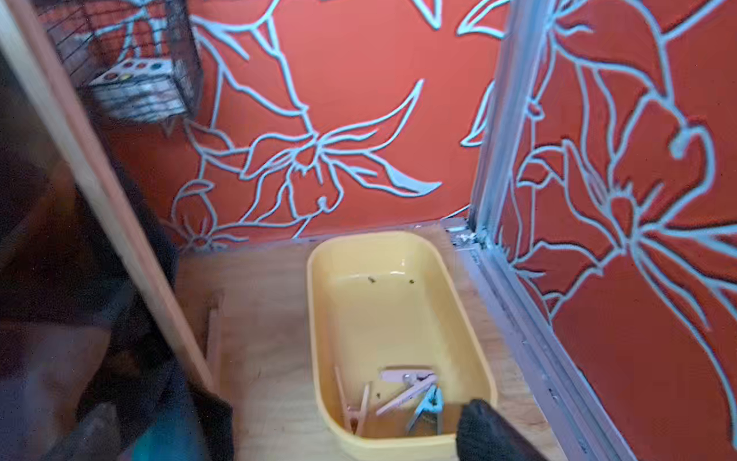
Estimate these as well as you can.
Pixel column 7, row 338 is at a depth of 15.4 cm.
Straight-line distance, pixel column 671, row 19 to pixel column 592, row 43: 8.0 cm.
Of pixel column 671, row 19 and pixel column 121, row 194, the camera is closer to pixel column 121, row 194.
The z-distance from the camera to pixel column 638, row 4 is 37.2 cm.
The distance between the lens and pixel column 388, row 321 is 50.4 cm.
